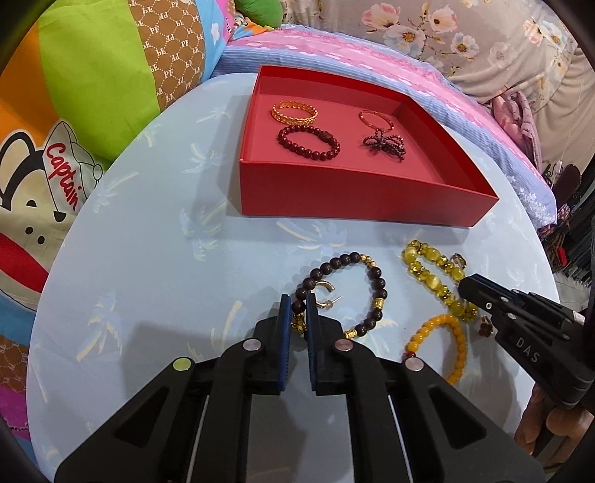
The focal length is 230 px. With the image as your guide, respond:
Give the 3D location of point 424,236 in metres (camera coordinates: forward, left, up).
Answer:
(0.182, -0.113, 0.004)

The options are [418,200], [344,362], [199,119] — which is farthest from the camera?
[199,119]

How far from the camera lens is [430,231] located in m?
0.19

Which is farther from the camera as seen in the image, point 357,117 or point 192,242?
point 357,117

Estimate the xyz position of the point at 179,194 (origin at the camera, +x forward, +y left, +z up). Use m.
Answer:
(0.162, 0.094, 0.037)

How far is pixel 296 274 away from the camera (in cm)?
14.4

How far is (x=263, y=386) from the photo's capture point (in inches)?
2.63

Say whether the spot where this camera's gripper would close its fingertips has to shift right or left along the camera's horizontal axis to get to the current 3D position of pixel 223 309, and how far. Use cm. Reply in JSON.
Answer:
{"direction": "left", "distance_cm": 4.3}

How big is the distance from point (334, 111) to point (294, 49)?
29.4cm

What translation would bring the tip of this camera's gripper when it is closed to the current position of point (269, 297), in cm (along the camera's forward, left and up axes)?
(0.3, 1.7, 0.2)

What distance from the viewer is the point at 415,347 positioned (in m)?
0.12

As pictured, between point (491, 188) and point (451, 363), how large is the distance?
0.17 meters

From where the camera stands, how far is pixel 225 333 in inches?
4.59

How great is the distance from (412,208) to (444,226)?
0.06 metres

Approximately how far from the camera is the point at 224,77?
1.057ft

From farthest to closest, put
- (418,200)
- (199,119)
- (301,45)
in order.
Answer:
1. (301,45)
2. (199,119)
3. (418,200)

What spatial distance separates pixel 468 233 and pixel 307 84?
290mm

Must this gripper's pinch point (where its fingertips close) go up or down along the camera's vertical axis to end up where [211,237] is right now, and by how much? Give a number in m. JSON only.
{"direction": "up", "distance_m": 0.038}

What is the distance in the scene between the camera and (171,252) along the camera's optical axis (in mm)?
136

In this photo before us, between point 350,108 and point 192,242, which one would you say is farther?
point 350,108

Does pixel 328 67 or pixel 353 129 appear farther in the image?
pixel 328 67

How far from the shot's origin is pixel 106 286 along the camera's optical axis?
0.11 meters

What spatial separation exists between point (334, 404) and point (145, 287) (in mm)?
133

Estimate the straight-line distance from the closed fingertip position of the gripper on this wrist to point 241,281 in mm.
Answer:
36

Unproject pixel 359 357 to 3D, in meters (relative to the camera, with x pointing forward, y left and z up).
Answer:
(0.071, -0.022, -0.041)

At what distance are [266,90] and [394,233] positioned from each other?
0.27 meters

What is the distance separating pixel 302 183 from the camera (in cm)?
13.6
